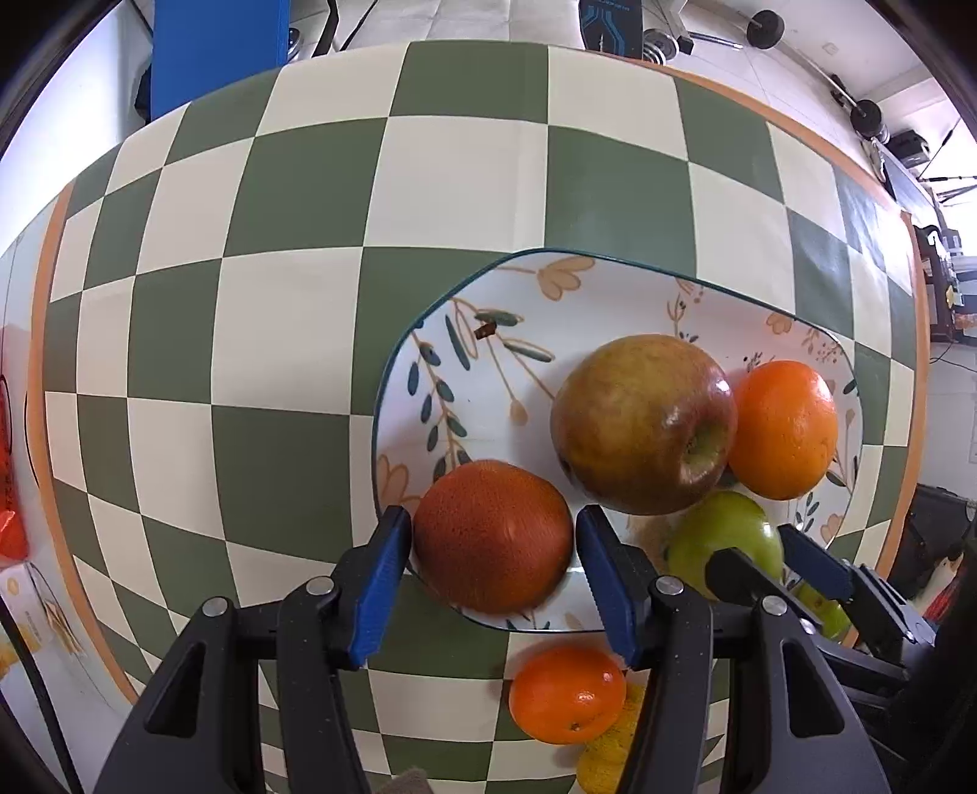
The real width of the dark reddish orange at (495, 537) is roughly 52 millimetres.
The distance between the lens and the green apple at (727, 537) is 133 millimetres.
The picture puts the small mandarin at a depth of 139 millimetres.
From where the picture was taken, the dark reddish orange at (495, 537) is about 104 millimetres away.
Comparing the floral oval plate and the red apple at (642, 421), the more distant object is the floral oval plate.
